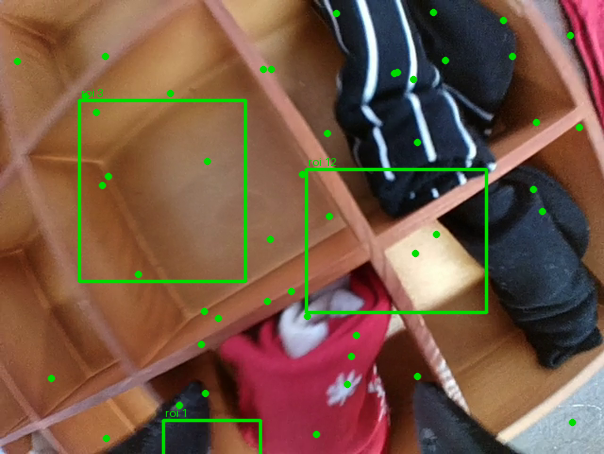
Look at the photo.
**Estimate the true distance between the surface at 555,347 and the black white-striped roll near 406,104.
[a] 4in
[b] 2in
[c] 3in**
[a] 4in

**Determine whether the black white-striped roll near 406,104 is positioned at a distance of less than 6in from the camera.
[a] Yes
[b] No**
[a] Yes

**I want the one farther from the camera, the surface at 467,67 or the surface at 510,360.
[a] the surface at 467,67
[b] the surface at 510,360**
[b] the surface at 510,360

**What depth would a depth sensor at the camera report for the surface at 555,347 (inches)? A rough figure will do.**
4in.

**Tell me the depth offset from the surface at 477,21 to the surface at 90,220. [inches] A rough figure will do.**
1in.

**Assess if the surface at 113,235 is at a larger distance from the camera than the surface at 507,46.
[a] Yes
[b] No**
[a] Yes

